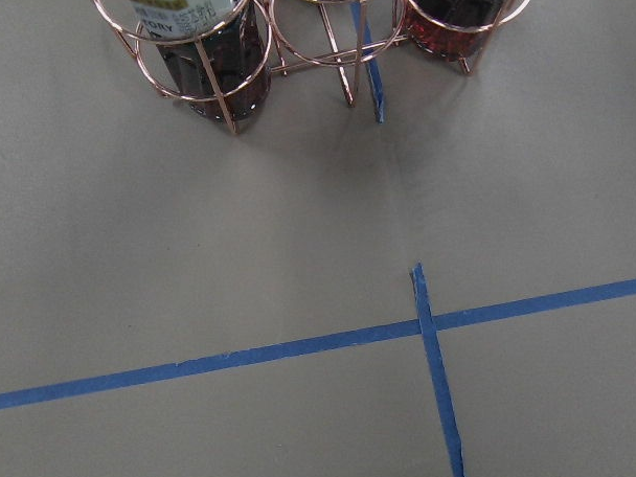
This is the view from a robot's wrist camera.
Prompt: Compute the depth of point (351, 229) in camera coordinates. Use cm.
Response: Close to 33 cm.

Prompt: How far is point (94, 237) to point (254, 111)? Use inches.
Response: About 6 in.

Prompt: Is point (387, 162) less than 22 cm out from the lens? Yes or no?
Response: No

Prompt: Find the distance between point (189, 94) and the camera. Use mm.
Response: Looks like 318 mm.

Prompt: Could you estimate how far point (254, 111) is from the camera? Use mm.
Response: It's roughly 354 mm from the lens.

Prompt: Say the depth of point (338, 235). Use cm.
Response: About 33 cm.

